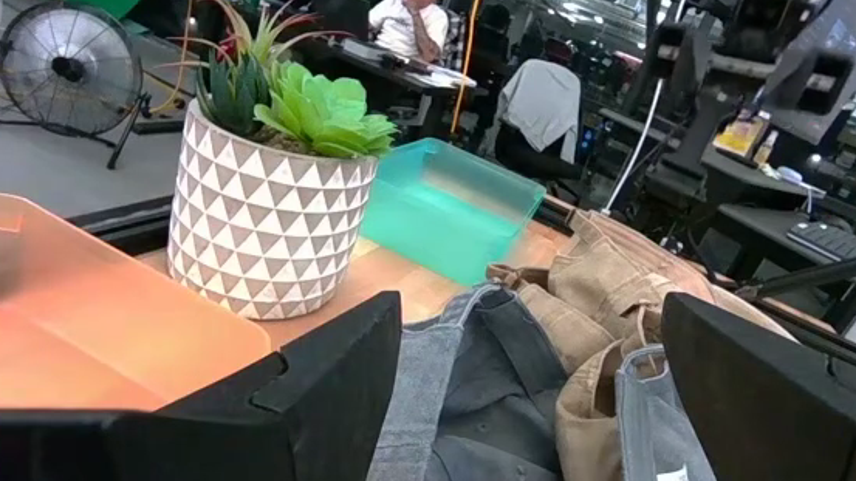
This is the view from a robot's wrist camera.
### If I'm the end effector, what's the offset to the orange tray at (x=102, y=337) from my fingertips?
left by 21.6 cm, then down by 9.5 cm, then forward by 13.8 cm

